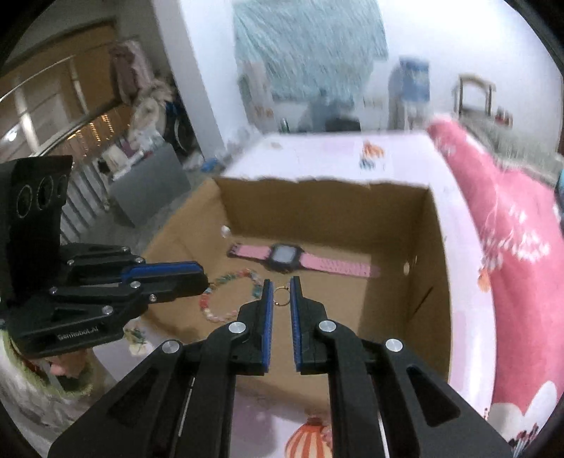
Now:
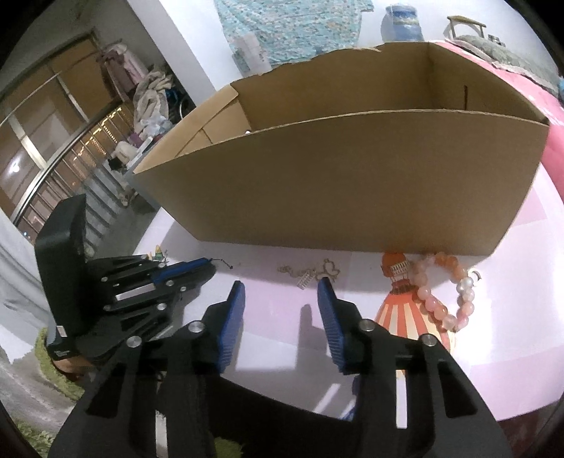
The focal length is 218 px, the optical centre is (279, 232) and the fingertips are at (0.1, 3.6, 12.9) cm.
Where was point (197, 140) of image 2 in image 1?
[174, 253]
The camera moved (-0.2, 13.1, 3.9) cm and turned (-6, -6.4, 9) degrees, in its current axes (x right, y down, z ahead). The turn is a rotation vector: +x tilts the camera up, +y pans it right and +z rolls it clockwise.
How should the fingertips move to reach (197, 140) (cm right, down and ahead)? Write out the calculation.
Same point in image 1: (174, 253)
Lens distortion: too large to triangulate
Depth ≈ 23.7 cm
Right of the camera ≈ -10.1 cm
Down from the camera ≈ -11.4 cm
From the fingertips = (right, down, depth) − fingertips = (-10.1, -11.4, 23.7) − (0.1, 3.6, 12.9) = (-10.2, -15.0, 10.8) cm
Between the fingers? no
